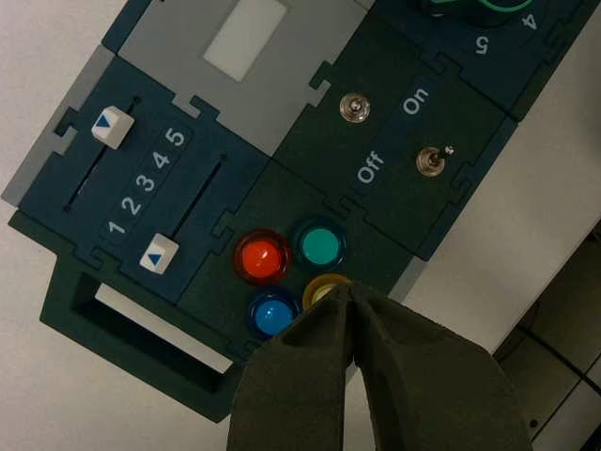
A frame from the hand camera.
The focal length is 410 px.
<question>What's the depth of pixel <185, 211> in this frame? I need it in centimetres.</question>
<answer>22.9 cm.</answer>
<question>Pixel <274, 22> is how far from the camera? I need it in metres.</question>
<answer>0.225 m.</answer>
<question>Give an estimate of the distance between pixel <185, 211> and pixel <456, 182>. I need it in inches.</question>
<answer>6.1 in.</answer>
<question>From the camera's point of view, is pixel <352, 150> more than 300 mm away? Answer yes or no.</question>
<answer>No.</answer>
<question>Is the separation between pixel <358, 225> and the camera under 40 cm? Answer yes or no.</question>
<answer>Yes.</answer>
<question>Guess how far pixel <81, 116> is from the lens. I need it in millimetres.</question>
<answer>225 mm.</answer>
